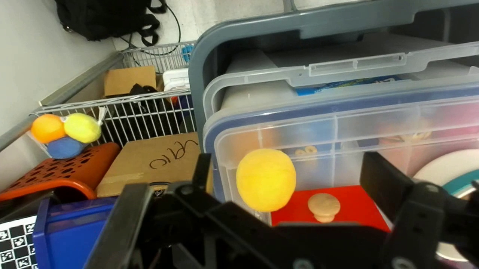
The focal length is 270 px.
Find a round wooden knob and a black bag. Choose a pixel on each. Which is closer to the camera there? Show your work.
Round wooden knob: at (324, 204), depth ≈ 29.9 cm
Black bag: at (109, 18), depth ≈ 97.6 cm
Compare the depths: 29.9 < 97.6
Answer: round wooden knob
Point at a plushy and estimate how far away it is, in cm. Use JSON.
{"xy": [265, 180], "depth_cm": 27.6}
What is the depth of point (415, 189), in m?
0.108
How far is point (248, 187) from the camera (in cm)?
28.3
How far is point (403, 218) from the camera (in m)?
0.086
